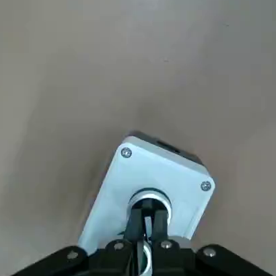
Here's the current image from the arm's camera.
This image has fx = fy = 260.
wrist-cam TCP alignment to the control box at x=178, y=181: Right: 17 millimetres and up: 19 millimetres.
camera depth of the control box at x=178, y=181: 171 millimetres.
